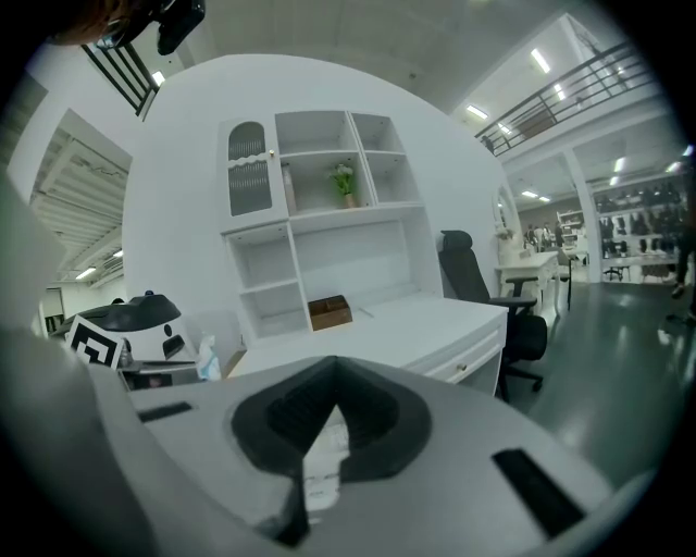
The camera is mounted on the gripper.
Checking: how far is point <438, 235> from point <405, 267>, in metres?

0.384 meters.

what depth is point <253, 168> at
(Unit: metres)

0.577 meters.

From where this photo was taken, how far away is point <380, 286>, in metres?

0.978 meters.

Which is at less depth: point <417, 346> or point <202, 224>?

Point <417, 346>.

